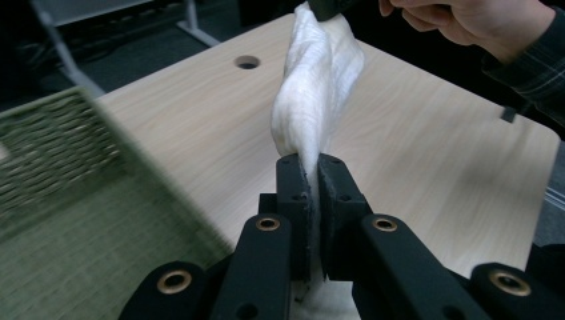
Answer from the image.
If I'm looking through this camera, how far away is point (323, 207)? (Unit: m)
about 0.091 metres
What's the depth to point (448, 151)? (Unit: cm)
about 44.6 centimetres
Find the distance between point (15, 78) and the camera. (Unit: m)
about 1.214 metres
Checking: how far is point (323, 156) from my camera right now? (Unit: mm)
about 116 millimetres
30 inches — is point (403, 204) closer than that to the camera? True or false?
true
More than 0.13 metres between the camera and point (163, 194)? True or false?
true
